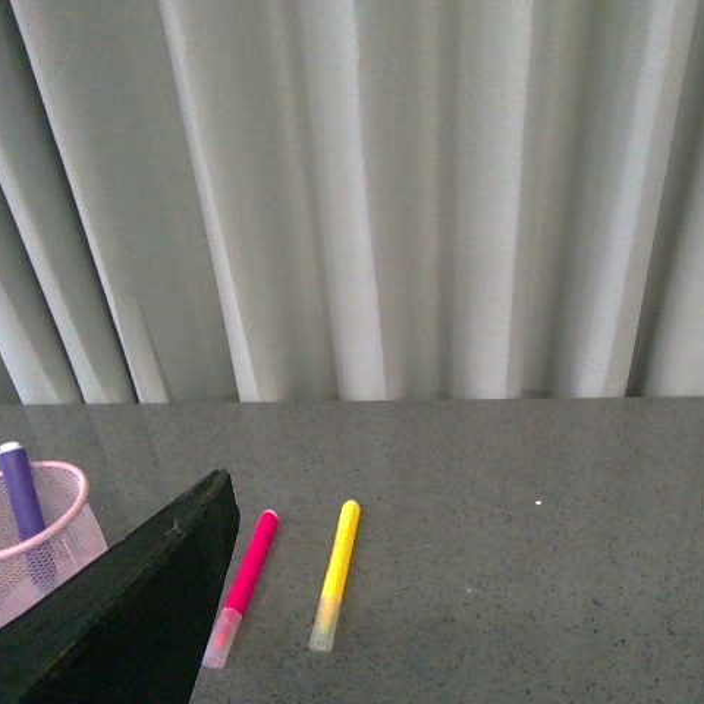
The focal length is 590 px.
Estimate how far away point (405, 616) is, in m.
0.408
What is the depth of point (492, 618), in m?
0.406
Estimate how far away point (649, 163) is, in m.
0.513
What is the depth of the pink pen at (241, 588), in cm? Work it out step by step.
Physical span ≈ 13.0 cm
Opposite edges: (209, 668), (273, 511)
Span in pixels = √((273 − 209)² + (668 − 511)²) = 170 px
Depth = focal length × physical span / span in pixels = 590 × 13.0 / 170 = 45.1 cm
